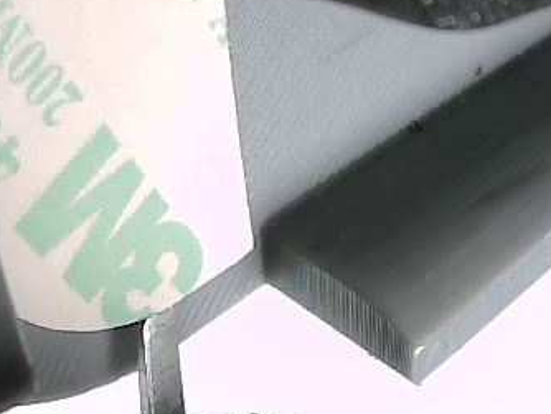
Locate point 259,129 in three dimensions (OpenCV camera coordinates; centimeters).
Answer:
(-0.2, -0.7, 10.9)

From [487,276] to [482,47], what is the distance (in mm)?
32

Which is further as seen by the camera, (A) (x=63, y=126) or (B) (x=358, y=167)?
(B) (x=358, y=167)

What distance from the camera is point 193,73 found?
0.324 ft

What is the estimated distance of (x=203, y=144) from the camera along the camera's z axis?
10.4cm

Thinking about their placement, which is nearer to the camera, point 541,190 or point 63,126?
point 63,126

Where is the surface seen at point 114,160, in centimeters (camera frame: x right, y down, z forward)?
(-1.4, -0.4, 9.6)

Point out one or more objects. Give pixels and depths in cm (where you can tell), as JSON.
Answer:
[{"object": "adhesive tape", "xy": [55, 147], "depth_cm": 9.0}, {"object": "thin grey strip", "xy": [164, 380]}]

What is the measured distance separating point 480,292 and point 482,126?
0.03m

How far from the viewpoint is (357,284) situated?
0.366ft

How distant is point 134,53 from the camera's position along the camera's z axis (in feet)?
0.30

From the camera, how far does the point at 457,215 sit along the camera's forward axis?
0.12 metres

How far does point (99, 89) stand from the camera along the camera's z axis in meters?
0.09

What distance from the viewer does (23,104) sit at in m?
0.09

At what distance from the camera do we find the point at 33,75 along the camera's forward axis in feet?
0.28

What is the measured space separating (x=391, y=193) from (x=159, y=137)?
0.105 ft

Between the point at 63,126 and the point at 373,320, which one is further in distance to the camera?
the point at 373,320
